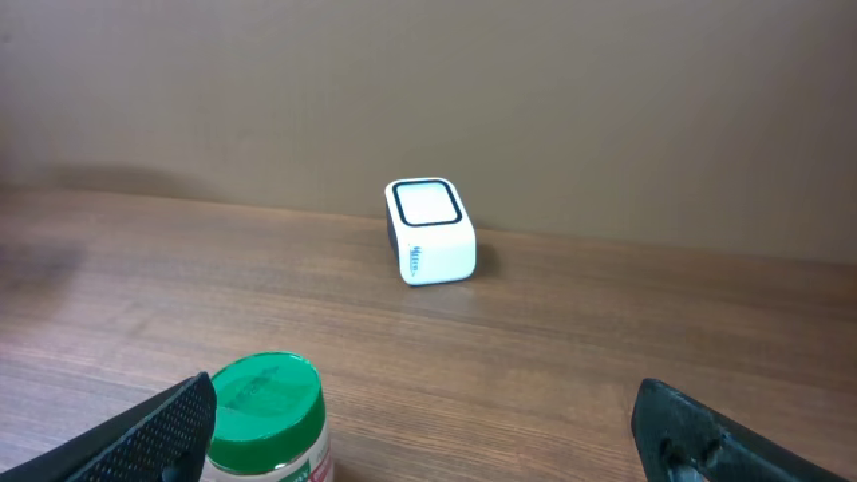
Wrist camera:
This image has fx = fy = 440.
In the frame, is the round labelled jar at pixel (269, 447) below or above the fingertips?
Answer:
Below.
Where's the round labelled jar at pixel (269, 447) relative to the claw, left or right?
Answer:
Left.
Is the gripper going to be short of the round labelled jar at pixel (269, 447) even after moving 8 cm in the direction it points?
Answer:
No.
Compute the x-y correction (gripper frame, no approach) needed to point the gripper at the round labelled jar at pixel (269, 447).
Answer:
6.8 cm left, then 9.1 cm down.
